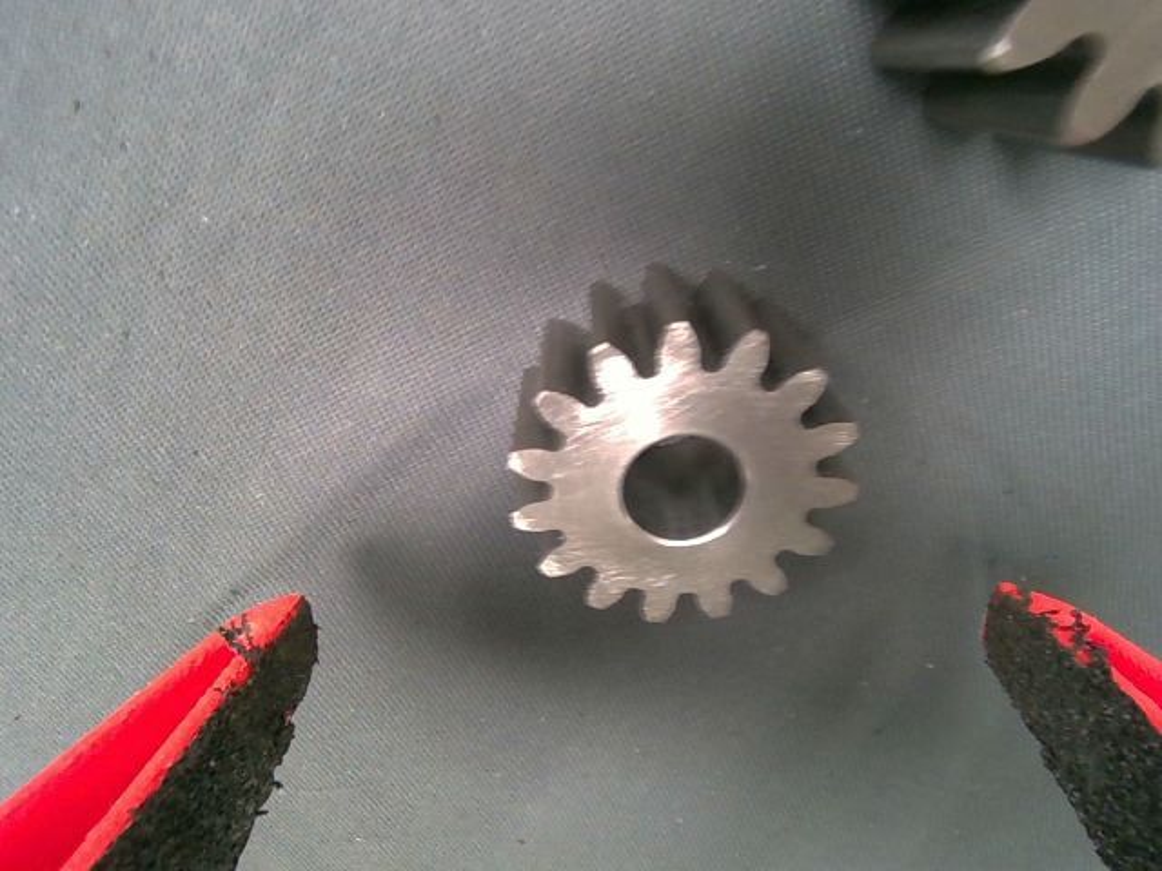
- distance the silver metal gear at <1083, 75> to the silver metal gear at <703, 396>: 1.7 inches
